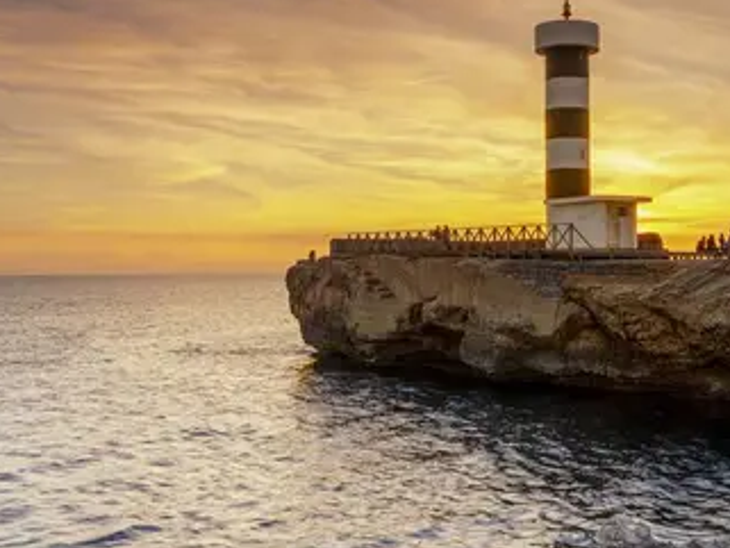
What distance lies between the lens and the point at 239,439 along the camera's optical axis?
29.5 meters

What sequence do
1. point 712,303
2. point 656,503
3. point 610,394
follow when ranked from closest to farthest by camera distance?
point 656,503 < point 712,303 < point 610,394

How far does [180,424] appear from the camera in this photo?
3271 cm

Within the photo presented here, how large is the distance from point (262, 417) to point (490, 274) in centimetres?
1130

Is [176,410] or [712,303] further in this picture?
[176,410]

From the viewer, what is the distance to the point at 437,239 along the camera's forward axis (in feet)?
146

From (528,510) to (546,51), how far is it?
29.9 metres

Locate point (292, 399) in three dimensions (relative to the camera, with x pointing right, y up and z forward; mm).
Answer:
(-2878, -5062, 37279)

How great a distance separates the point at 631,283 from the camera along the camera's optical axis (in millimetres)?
32897

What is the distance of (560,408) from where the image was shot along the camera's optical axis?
3259cm

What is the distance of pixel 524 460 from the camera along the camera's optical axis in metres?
24.7

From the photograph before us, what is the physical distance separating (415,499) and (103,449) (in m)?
11.8

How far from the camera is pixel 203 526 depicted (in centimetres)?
1997

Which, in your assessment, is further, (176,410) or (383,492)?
(176,410)

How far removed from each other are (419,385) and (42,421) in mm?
15241

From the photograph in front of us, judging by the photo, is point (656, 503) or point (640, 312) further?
point (640, 312)

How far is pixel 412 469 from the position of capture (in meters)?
24.2

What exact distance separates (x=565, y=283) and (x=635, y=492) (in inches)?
595

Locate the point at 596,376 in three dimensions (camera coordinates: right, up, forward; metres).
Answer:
(9.55, -4.22, 36.13)

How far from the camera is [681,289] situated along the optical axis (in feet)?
100

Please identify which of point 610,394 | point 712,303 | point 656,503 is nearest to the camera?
point 656,503

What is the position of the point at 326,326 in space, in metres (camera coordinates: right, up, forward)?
(-2.02, -2.82, 49.40)

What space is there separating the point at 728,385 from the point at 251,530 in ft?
65.7
